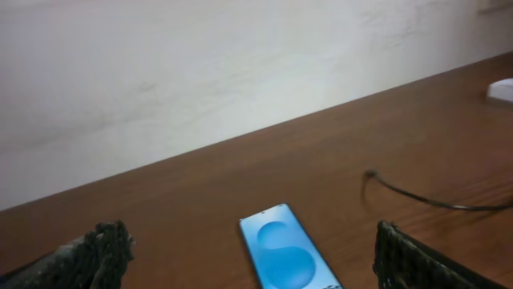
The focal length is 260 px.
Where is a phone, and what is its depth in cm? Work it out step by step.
Position in the image: (291, 266)
Edges: (255, 267), (314, 245)
Span in pixels = sqrt((314 - 255)^2 + (267 - 245)^2) = 63 px
True span: about 7.3 cm
Depth = focal length * true span / span in pixels = 260 * 7.3 / 63 = 30.1 cm
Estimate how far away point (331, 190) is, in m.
0.40
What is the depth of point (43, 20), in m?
0.47
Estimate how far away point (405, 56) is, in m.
0.70
